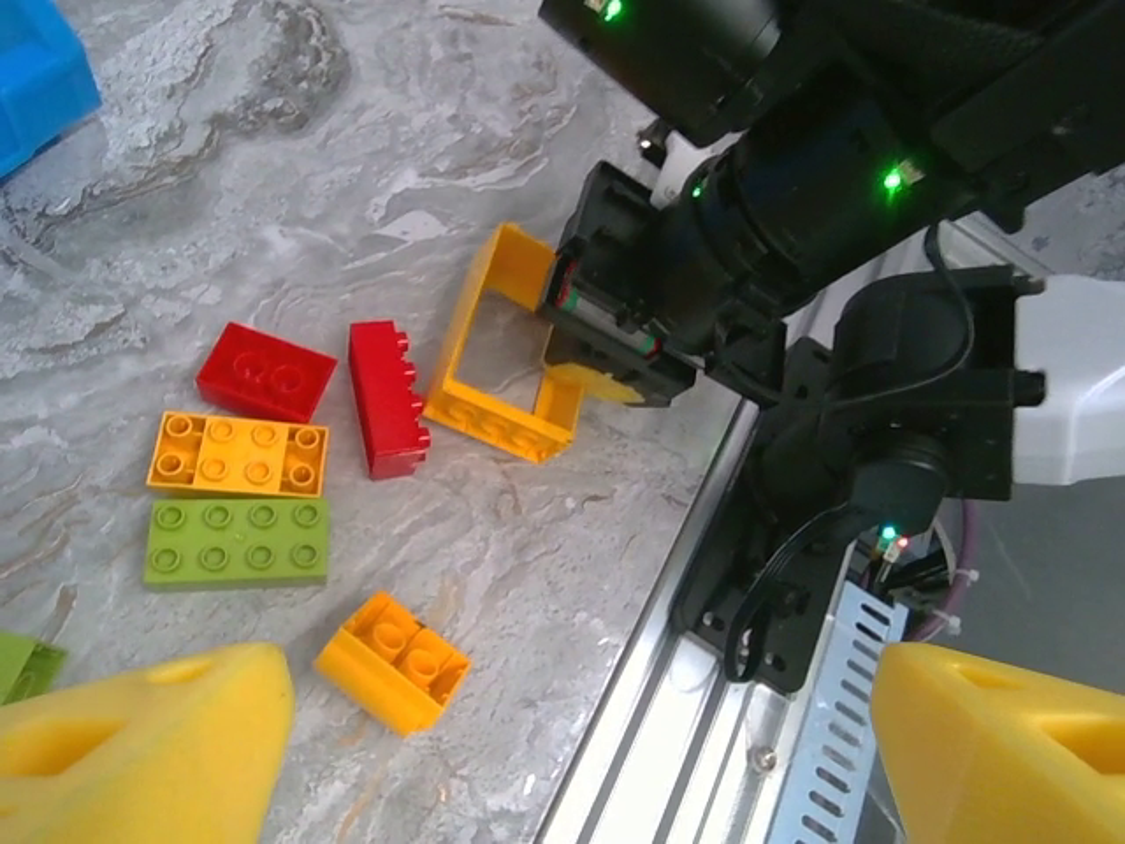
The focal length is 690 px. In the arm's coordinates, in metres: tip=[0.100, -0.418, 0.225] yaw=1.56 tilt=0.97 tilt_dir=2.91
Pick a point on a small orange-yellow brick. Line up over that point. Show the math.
Small orange-yellow brick: at (392, 660)
Where the gripper would land: (417, 752)
Offset right in the image ≈ -0.014 m
Offset up in the image ≈ 0.030 m
Image right, in the arm's axes = (cos(yaw), sin(yaw)) = (cos(1.56), sin(1.56)) = (0.011, 1.000)
Image up, in the arm's axes = (-sin(yaw), cos(yaw)) = (-1.000, 0.011)
Move = offset right · image right + offset up · image up = -0.014 · (0.011, 1.000) + 0.030 · (-1.000, 0.011) = (-0.030, -0.014) m
Goal = tip + move = (0.100, -0.418) + (-0.030, -0.014) = (0.070, -0.432) m
Distance to move = √((-0.030)² + (-0.014)²) = 0.033 m
Lined up already (within 0.02 m)? 0.033 ≥ 0.02, so no
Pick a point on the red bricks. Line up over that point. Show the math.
Red bricks: at (385, 401)
Where the gripper would land: (417, 752)
Offset right in the image ≈ -0.031 m
Offset up in the image ≈ 0.132 m
Image right, in the arm's axes = (cos(yaw), sin(yaw)) = (cos(1.56), sin(1.56)) = (0.011, 1.000)
Image up, in the arm's axes = (-sin(yaw), cos(yaw)) = (-1.000, 0.011)
Move = offset right · image right + offset up · image up = -0.031 · (0.011, 1.000) + 0.132 · (-1.000, 0.011) = (-0.132, -0.030) m
Goal = tip + move = (0.100, -0.418) + (-0.132, -0.030) = (-0.032, -0.448) m
Distance to move = √((-0.132)² + (-0.030)²) = 0.135 m
Lined up already (within 0.02 m)? 0.135 ≥ 0.02, so no
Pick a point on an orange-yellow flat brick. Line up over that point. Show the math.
Orange-yellow flat brick: at (238, 452)
Where the gripper would land: (417, 752)
Offset right in the image ≈ -0.085 m
Offset up in the image ≈ 0.105 m
Image right, in the arm's axes = (cos(yaw), sin(yaw)) = (cos(1.56), sin(1.56)) = (0.011, 1.000)
Image up, in the arm's axes = (-sin(yaw), cos(yaw)) = (-1.000, 0.011)
Move = offset right · image right + offset up · image up = -0.085 · (0.011, 1.000) + 0.105 · (-1.000, 0.011) = (-0.106, -0.084) m
Goal = tip + move = (0.100, -0.418) + (-0.106, -0.084) = (-0.006, -0.502) m
Distance to move = √((-0.106)² + (-0.084)²) = 0.135 m
Lined up already (within 0.02 m)? 0.135 ≥ 0.02, so no
